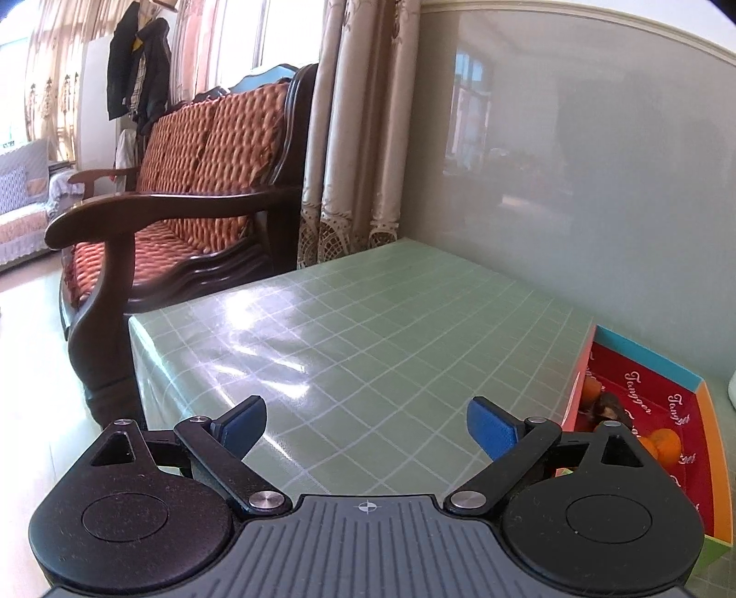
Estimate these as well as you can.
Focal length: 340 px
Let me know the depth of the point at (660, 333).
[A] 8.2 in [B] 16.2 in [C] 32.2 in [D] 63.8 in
B
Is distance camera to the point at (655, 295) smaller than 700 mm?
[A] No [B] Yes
B
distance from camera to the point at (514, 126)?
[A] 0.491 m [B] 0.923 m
A
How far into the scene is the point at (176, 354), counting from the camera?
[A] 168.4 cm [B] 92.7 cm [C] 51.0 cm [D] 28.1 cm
D
